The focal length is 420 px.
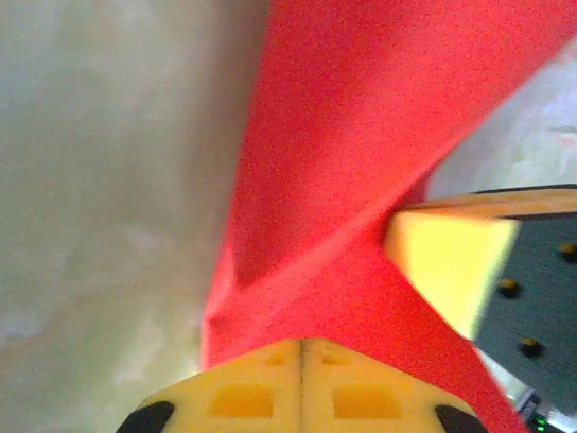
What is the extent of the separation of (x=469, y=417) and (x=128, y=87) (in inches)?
2.94

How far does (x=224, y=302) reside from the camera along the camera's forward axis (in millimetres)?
97

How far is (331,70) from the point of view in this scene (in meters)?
0.100

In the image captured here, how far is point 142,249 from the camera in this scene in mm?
80

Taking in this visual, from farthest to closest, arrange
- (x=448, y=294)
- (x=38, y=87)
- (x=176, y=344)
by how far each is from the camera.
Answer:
1. (x=448, y=294)
2. (x=176, y=344)
3. (x=38, y=87)

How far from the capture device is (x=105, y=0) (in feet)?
0.211

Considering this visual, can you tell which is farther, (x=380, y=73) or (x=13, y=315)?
(x=380, y=73)

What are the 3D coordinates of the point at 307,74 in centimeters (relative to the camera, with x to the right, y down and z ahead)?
(0.4, -3.3, 9.6)

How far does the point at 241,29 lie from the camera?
0.269ft

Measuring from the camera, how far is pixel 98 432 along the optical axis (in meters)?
0.084

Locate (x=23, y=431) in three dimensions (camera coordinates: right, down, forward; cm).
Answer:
(-4.6, 3.7, 7.4)

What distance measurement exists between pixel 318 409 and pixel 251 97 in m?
0.061

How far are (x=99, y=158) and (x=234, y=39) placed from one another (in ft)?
0.115

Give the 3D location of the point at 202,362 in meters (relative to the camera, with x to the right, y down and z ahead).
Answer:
(-0.020, 0.034, 0.098)

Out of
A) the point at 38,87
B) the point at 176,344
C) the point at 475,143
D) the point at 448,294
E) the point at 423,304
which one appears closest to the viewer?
the point at 38,87

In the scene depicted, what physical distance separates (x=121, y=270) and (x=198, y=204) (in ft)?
0.064

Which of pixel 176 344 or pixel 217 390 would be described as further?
pixel 176 344

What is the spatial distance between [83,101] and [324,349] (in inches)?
2.47

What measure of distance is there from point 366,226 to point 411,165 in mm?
24

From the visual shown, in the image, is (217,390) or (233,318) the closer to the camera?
(217,390)

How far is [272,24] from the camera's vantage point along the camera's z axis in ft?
0.284

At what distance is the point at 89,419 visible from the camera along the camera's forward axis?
82mm

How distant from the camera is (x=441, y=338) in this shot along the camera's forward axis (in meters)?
0.154
